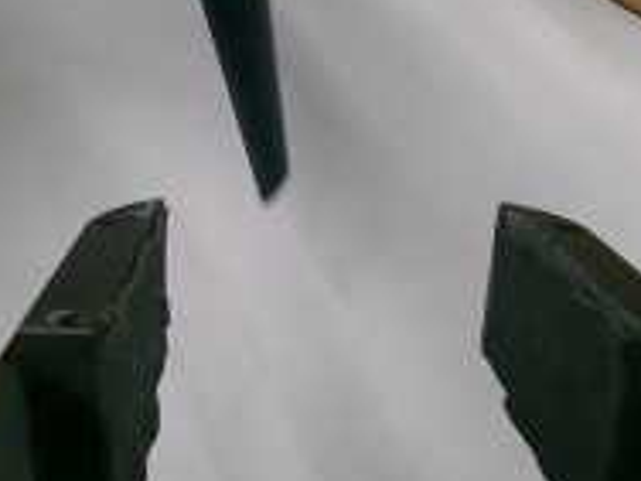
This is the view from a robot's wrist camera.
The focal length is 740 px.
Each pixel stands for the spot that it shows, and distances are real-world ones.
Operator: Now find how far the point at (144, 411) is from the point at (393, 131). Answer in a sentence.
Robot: The actual distance between the point at (393, 131) and the point at (144, 411) is close to 18.2 cm.
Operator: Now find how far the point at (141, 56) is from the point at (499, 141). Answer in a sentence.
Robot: The actual distance between the point at (499, 141) and the point at (141, 56) is close to 13.4 cm.
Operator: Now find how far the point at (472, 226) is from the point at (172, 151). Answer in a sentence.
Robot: The actual distance between the point at (172, 151) and the point at (472, 226) is close to 10.0 cm.
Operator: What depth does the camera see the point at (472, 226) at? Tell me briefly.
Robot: The point at (472, 226) sits 23.1 cm from the camera.
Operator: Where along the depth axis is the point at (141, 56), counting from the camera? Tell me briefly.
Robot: The camera depth at the point at (141, 56) is 27.3 cm.
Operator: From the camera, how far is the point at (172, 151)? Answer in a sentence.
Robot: The point at (172, 151) lies at roughly 24.6 cm from the camera.
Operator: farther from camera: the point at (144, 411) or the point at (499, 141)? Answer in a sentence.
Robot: Of the point at (144, 411) and the point at (499, 141), the one sitting further away is the point at (499, 141).
